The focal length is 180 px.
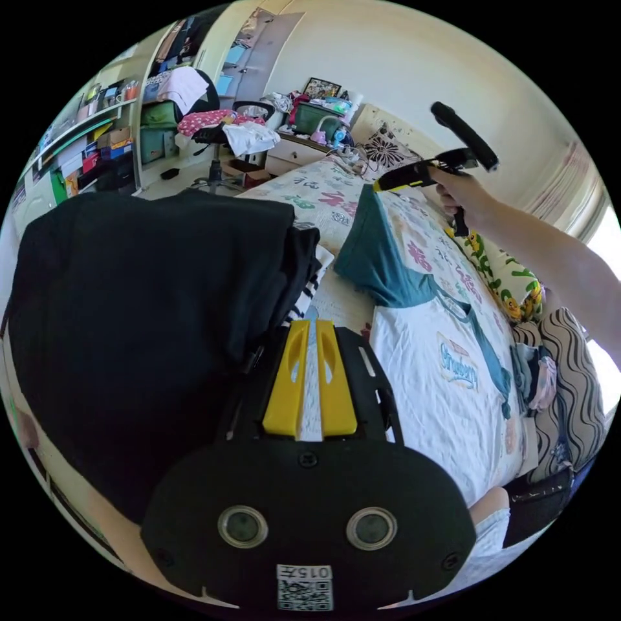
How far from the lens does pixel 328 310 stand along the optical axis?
0.35 meters

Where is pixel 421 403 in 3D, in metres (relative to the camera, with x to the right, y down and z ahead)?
(0.218, 0.179, 0.310)

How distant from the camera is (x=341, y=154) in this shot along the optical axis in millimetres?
1195

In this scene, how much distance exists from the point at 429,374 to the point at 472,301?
610 mm

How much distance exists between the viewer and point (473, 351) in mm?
464

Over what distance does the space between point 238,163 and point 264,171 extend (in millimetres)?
318

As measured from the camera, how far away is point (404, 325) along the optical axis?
15.58 inches

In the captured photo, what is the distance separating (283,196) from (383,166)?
1244 mm

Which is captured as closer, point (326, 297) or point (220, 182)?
point (326, 297)

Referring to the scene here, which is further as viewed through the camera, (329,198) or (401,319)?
(329,198)

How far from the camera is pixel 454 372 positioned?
1.261 ft

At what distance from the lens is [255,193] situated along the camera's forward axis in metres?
0.50

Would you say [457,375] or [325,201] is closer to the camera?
[457,375]

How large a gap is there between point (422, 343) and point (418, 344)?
17 mm

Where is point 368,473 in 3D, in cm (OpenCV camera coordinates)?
(1.6, 4.7, 4.1)

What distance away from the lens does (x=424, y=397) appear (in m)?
0.32

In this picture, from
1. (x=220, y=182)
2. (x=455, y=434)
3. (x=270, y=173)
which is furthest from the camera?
(x=270, y=173)

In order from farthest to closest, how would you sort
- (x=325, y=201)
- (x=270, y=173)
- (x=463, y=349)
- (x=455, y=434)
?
(x=270, y=173)
(x=325, y=201)
(x=463, y=349)
(x=455, y=434)

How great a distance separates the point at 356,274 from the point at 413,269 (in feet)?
1.08

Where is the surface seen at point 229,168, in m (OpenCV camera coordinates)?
(-0.826, -1.432, 1.296)

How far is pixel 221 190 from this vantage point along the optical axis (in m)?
1.15

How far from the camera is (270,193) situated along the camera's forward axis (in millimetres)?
524

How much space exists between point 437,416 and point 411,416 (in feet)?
0.27
